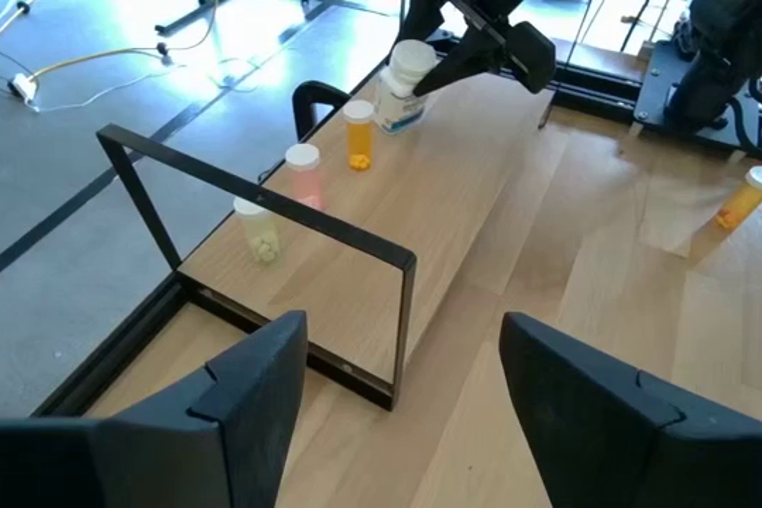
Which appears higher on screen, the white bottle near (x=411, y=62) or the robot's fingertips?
the white bottle near (x=411, y=62)
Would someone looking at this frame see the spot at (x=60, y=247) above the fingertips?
yes
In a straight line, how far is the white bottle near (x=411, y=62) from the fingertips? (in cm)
about 36.2 cm
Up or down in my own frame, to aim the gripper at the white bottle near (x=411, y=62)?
up
